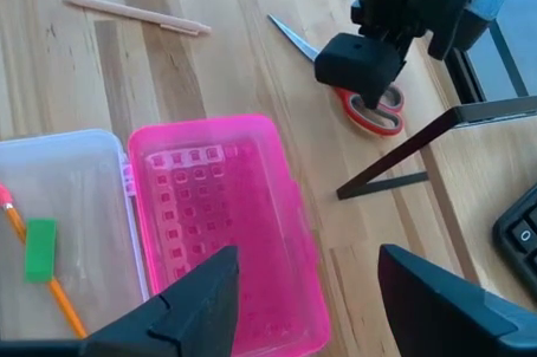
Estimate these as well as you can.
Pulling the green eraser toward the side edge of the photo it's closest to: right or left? left
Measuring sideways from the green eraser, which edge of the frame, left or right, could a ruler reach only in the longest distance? right
